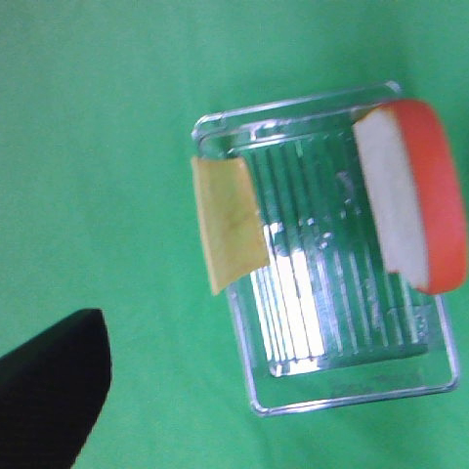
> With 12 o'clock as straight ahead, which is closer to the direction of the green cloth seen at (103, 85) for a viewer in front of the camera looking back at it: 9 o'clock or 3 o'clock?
3 o'clock
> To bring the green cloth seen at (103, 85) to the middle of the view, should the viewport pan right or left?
Left
